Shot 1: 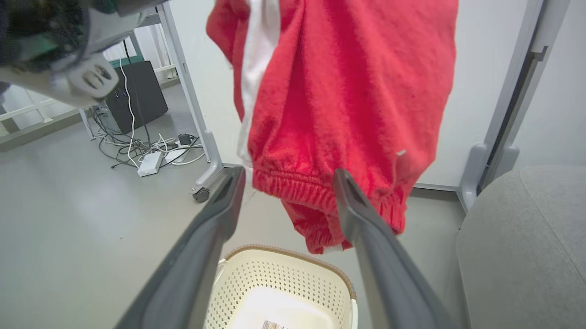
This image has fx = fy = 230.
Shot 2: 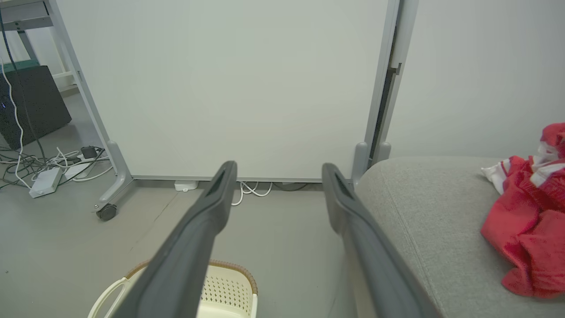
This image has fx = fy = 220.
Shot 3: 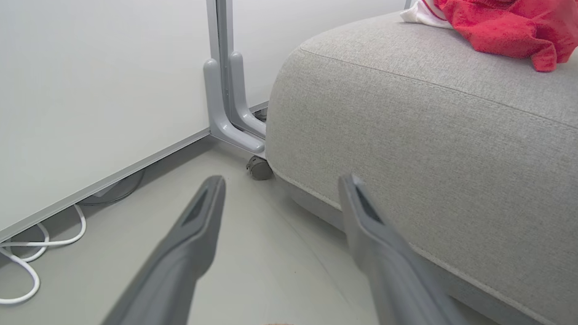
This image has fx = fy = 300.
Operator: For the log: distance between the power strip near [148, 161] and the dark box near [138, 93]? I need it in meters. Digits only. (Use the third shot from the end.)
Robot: 0.94
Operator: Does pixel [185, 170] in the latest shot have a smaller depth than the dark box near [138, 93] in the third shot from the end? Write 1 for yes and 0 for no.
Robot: 1
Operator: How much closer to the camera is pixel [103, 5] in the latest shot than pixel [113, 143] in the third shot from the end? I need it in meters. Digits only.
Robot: 1.09
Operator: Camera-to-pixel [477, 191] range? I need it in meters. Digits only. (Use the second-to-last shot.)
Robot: 0.33
